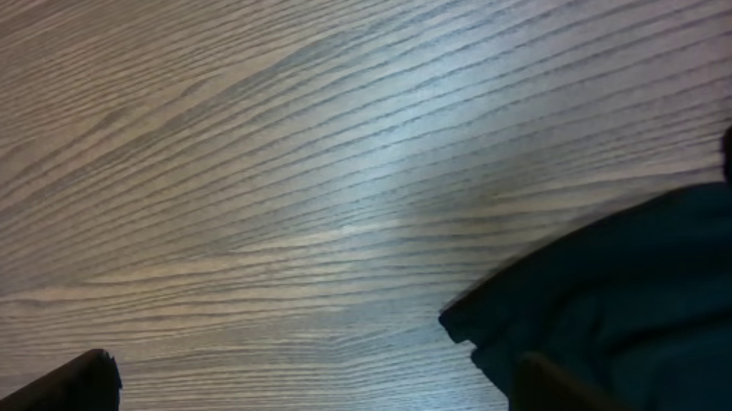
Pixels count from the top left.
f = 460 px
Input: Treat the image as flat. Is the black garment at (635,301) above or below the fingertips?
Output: Above
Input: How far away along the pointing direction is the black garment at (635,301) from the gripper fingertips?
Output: Around 13.2 centimetres
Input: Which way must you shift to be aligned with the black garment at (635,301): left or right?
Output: Right
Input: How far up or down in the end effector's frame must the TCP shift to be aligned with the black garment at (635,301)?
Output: 7.6 centimetres down
